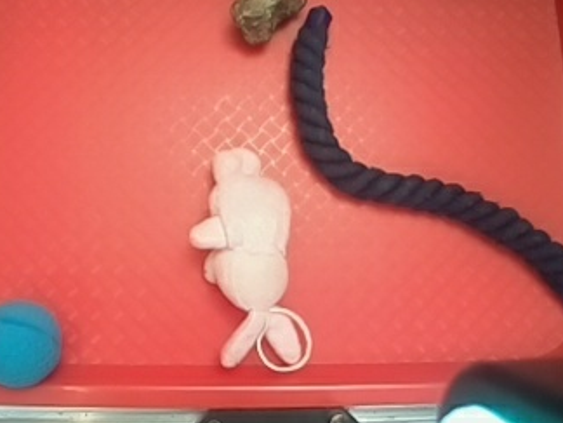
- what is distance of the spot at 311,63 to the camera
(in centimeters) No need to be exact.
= 30
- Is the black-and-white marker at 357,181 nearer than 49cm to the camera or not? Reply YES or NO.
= Not visible.
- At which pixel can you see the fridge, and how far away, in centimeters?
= No fridge in this image.
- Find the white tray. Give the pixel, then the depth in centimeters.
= Not in this picture.
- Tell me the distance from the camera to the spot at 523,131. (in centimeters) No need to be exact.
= 32
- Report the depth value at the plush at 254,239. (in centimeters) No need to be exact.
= 26
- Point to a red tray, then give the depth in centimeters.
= 47,54, 30cm
